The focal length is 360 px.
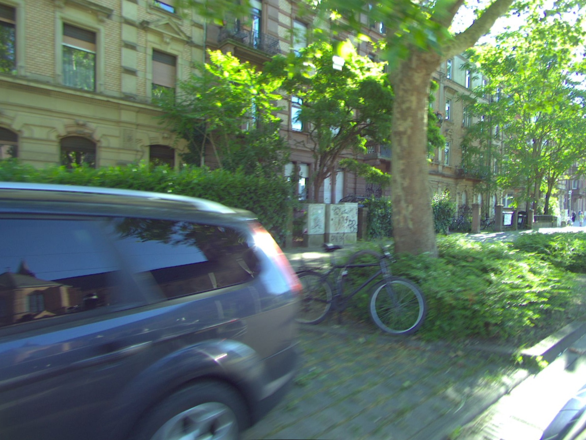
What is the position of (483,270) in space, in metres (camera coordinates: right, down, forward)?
(2.63, 0.66, 5.01)

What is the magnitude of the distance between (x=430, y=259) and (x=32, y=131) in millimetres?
13190

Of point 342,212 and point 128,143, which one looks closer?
point 342,212

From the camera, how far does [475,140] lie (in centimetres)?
3523

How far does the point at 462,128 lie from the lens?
33.3 meters

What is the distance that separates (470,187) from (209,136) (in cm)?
2779

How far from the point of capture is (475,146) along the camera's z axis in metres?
30.1

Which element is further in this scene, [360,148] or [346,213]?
[360,148]

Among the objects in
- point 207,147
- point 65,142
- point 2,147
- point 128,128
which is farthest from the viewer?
point 207,147

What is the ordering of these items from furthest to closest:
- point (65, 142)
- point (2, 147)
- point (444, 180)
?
point (444, 180) → point (65, 142) → point (2, 147)

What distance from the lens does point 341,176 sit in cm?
2282

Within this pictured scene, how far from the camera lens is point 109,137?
13.7 metres

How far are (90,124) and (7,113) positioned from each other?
239cm

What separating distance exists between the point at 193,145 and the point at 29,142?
585 cm

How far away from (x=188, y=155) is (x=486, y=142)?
27.9 metres

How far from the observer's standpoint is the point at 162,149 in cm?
1529

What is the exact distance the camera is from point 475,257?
5503 mm

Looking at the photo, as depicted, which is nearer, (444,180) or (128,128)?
(128,128)

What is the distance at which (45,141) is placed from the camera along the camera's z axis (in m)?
12.4

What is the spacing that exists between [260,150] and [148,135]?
5651 millimetres

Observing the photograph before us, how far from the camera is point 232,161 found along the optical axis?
38.4 ft

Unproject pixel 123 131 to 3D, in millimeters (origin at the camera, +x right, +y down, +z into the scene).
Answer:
(-6512, -3264, 13912)

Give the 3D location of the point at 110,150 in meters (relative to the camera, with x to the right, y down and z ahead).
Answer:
(-6.94, -2.52, 13.72)
